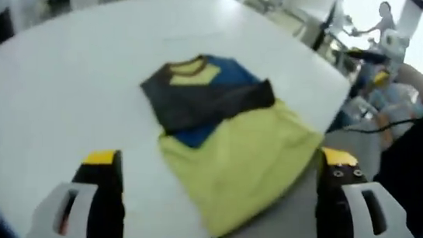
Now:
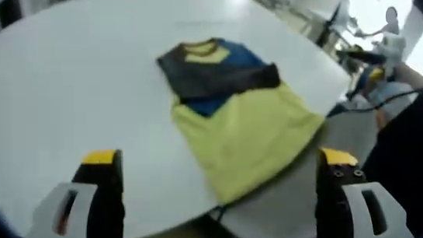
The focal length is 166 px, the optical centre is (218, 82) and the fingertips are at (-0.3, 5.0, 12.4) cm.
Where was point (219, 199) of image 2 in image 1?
[212, 233]
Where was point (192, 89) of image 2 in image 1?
[179, 118]
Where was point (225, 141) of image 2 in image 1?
[217, 172]
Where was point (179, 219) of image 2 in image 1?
out of view
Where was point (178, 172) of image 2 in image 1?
[167, 208]
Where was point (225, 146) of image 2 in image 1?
[217, 178]
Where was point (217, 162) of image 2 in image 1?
[209, 196]
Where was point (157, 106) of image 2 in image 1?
[142, 137]
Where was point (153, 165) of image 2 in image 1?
[141, 202]
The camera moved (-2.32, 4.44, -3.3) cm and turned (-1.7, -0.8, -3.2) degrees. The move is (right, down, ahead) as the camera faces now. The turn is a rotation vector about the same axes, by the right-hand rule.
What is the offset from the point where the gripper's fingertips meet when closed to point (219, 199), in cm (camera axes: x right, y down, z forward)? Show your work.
Match in image 1: (212, 233)
Lens distortion: too large to triangulate
Depth ≈ 22.8 cm
Right of the camera ≈ 0.2 cm
Down from the camera ≈ 19.6 cm
From the fingertips = (right, down, depth) - fingertips = (0.2, 19.6, 22.8) - (-0.3, 5.0, 12.4) = (0.5, 14.6, 10.4) cm
Would the fingertips close on that exact spot? no
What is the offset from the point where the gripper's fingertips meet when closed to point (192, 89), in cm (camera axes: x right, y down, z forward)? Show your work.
Match in image 1: (179, 118)
Lens distortion: small
With the camera's turn undone = (179, 118) rotated by (1.7, 0.8, 3.2) degrees = (180, 111)
Parallax in y = 111 - 89 = 22 px
Pixels from centre = 111 - 82 = 29 px
Depth = (focal length * move down - pixels from centre * move ahead) / parallax = (166 * 4.44 - 29 * (-3.3)) / 22 = (737.04 - (-95.7)) / 22 = 832.74 / 22 = 37.9 cm
Right of the camera = (x - centre x) * depth / focal length = (192 - 218) * 37.9 / 166 = -5.9 cm
Down from the camera = (y - centre y) * depth / focal length = (89 - 82) * 37.9 / 166 = 1.6 cm
From the fingertips = (right, down, depth) - fingertips = (-5.9, 1.6, 37.9) - (-0.3, 5.0, 12.4) = (-5.6, -3.4, 25.5) cm
Would the fingertips close on that exact spot? no
